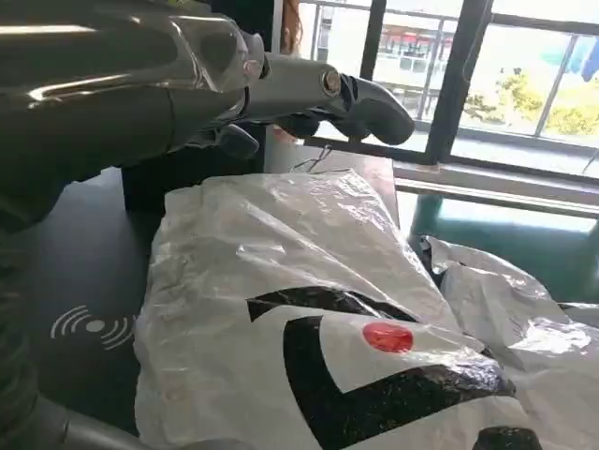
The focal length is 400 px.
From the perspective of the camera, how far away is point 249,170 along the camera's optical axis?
0.377 m

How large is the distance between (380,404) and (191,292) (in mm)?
107

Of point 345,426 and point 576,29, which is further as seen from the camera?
point 576,29

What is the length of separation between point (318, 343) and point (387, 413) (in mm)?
37

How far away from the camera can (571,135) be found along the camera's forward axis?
266.4cm

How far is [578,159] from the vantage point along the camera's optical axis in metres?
2.649

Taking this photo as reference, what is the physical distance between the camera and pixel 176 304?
19.9 centimetres

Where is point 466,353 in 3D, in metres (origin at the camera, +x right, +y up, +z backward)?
(0.068, -0.052, -0.161)

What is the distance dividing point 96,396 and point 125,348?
0.037m

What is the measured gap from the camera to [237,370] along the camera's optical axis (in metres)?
0.162

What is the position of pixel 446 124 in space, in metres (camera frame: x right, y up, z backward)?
(0.945, 0.645, -2.541)

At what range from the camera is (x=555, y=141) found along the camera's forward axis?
2.689m

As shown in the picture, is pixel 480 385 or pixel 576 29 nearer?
pixel 480 385

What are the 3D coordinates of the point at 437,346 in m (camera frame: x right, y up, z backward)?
(0.056, -0.049, -0.161)

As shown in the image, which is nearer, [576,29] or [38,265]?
[38,265]

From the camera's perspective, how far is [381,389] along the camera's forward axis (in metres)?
0.145

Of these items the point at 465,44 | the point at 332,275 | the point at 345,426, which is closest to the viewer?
the point at 345,426

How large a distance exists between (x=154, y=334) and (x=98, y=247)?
0.214 m

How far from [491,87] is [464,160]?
20.29 inches

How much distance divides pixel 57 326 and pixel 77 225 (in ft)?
0.491

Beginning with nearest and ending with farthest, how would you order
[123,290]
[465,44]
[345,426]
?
[345,426] < [123,290] < [465,44]

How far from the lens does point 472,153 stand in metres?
2.754

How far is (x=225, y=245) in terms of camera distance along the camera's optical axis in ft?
0.743
